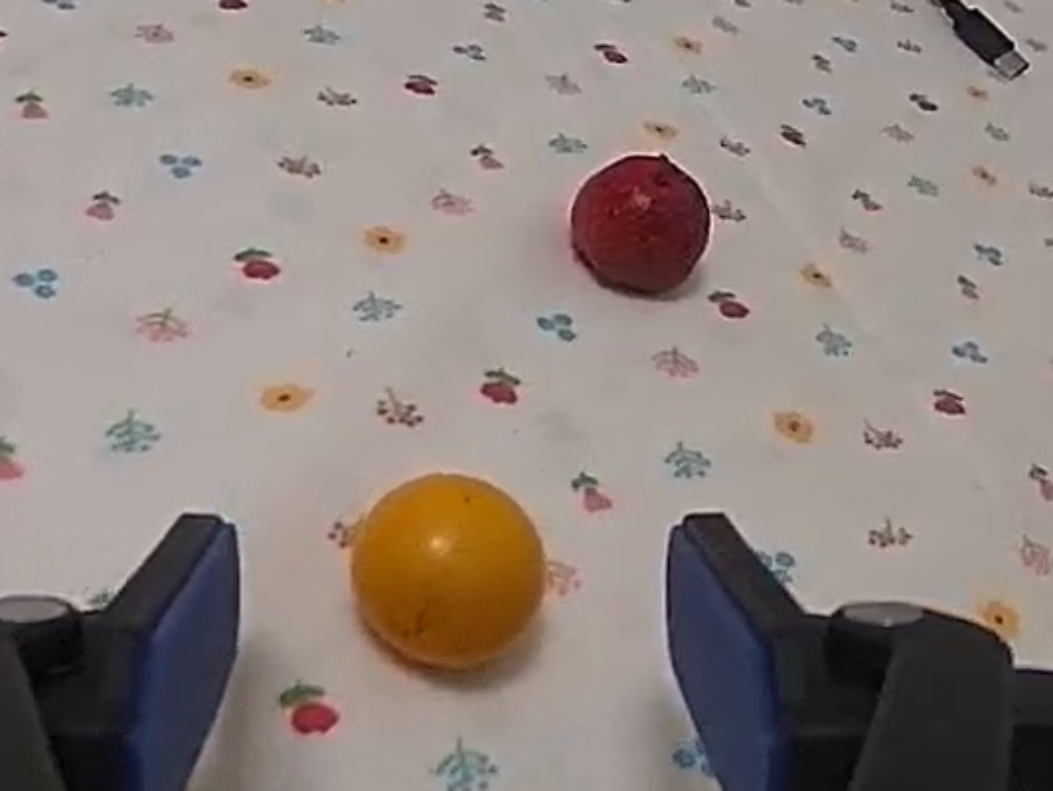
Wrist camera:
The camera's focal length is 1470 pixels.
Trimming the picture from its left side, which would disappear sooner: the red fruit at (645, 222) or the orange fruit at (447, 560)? the orange fruit
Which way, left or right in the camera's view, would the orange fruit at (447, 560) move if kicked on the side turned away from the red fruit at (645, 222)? right
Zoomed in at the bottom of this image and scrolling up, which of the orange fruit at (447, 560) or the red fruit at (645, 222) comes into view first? the orange fruit
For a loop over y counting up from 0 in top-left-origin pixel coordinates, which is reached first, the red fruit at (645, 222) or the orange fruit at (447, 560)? the red fruit
